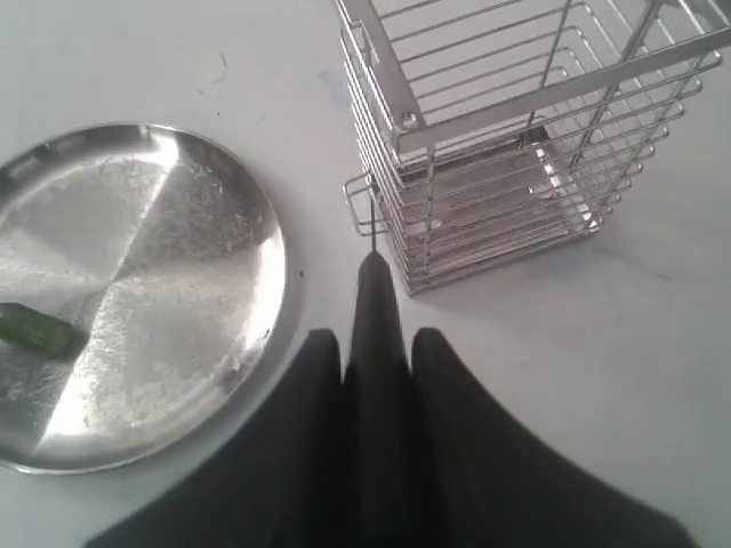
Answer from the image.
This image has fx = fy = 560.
camera range to the plate @ (171, 217) (centimetres)	47.4
nearer of the surface at (687, 297) and the surface at (458, 492)	surface at (458, 492)
the surface at (347, 416) range from camera (centimetres)	9.4
the surface at (98, 206) vs the surface at (267, 48) farther	surface at (267, 48)
